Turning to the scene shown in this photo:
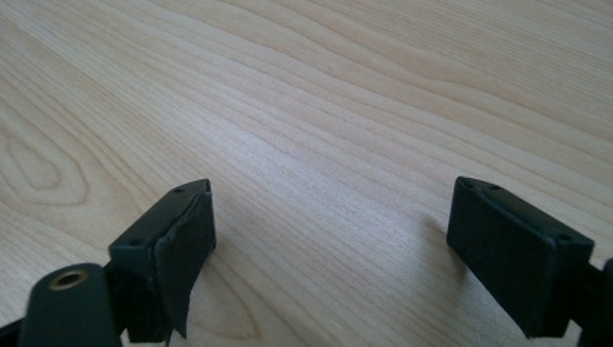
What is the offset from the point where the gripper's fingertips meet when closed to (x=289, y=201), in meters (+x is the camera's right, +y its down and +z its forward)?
(-0.014, 0.001, -0.001)

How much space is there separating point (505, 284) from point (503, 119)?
8.5 centimetres

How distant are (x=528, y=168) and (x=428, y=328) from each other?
0.073 m

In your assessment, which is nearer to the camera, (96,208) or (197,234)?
(197,234)

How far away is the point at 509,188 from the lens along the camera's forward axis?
11.5 cm

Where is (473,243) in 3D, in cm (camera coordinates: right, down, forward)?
(4.4, 1.8, 8.1)

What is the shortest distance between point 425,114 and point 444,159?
0.022 metres

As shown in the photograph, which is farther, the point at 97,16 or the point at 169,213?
the point at 97,16

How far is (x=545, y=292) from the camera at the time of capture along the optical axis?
6.1 cm

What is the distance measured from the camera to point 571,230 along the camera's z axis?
0.062 meters

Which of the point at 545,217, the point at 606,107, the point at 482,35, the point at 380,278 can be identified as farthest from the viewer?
the point at 482,35

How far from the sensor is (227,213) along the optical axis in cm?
10.9

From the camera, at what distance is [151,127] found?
0.414 feet

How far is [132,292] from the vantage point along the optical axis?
6.2 cm

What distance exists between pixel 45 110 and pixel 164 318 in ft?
0.389

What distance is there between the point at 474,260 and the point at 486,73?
0.101m

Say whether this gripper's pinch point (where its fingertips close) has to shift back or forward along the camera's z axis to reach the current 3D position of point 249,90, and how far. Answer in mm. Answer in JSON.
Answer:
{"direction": "forward", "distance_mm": 24}

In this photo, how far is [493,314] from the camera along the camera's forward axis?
95mm

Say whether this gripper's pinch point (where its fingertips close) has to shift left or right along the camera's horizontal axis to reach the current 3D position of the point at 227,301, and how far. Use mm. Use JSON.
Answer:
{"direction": "left", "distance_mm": 33}

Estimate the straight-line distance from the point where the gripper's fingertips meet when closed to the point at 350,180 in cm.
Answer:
1.0

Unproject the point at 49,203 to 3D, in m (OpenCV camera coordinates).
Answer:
(-0.090, 0.010, 0.110)

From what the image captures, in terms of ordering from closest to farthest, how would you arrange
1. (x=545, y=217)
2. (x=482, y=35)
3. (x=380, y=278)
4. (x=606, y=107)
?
(x=545, y=217)
(x=380, y=278)
(x=606, y=107)
(x=482, y=35)

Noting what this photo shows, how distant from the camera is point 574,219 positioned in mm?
109

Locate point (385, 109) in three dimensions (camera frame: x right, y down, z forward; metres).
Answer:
(0.034, -0.027, 0.132)

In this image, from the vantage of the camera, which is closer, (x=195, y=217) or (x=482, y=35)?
(x=195, y=217)

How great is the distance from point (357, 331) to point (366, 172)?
5.4 cm

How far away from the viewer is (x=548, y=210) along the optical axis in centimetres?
11.1
